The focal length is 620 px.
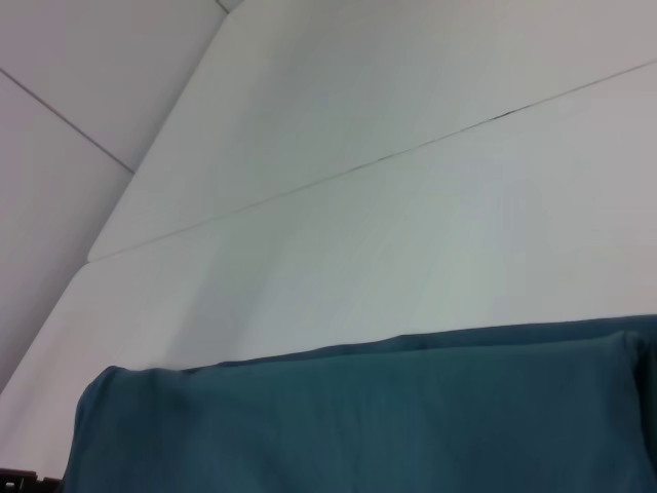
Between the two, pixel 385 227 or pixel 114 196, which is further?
pixel 114 196

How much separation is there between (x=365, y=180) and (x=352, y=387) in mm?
218

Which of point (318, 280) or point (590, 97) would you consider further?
point (318, 280)

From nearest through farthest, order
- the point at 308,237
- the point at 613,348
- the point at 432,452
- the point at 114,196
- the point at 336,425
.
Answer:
the point at 613,348
the point at 432,452
the point at 336,425
the point at 308,237
the point at 114,196

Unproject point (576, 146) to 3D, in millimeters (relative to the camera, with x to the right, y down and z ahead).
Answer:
(150, -64, 388)

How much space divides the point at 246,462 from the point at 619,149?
0.30m

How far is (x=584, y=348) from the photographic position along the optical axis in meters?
0.28

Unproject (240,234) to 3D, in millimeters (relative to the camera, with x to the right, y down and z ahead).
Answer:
(-96, -15, 633)

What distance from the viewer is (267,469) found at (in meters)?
0.38

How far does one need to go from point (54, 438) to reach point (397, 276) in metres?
0.43

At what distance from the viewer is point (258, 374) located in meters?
0.44

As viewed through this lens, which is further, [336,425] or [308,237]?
[308,237]

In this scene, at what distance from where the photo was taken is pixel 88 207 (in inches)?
39.39

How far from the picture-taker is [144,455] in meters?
0.49

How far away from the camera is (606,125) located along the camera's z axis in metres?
0.38

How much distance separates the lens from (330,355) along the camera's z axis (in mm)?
420

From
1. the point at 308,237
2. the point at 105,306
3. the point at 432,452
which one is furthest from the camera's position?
the point at 105,306

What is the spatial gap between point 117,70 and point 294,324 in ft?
2.46

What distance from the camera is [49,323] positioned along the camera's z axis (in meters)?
0.88

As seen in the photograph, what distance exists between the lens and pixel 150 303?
2.241 feet

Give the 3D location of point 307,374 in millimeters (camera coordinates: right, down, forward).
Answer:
(-18, 82, 405)

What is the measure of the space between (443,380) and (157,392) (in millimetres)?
295
